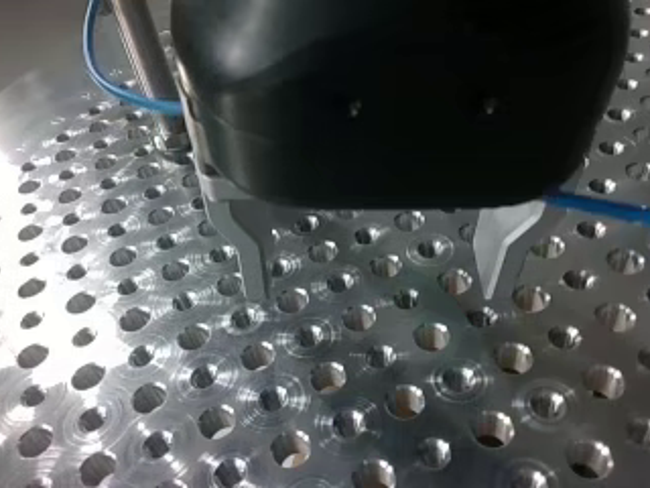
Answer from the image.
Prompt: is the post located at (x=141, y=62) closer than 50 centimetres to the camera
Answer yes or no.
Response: yes

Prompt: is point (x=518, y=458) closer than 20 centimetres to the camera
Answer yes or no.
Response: yes

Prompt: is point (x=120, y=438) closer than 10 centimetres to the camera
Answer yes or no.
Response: no

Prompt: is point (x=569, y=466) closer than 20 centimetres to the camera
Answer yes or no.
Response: yes

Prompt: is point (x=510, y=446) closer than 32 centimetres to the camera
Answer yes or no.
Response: yes

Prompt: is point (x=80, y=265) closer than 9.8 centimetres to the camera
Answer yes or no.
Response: no

